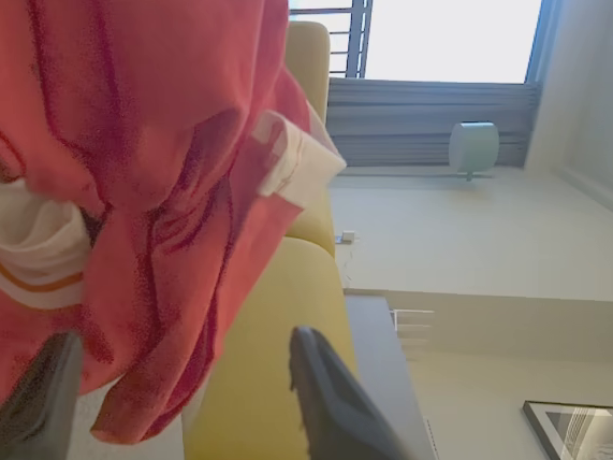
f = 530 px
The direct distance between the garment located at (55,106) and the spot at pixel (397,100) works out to 3.94 m.
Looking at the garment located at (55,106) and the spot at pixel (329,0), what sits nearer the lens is the garment located at (55,106).
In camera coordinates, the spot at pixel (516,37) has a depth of 4.05 m.
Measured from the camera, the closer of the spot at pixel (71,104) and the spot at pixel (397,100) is the spot at pixel (71,104).
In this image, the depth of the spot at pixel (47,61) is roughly 0.13 m.
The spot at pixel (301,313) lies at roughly 1.37 m from the camera.
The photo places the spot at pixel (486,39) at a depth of 4.04 m.
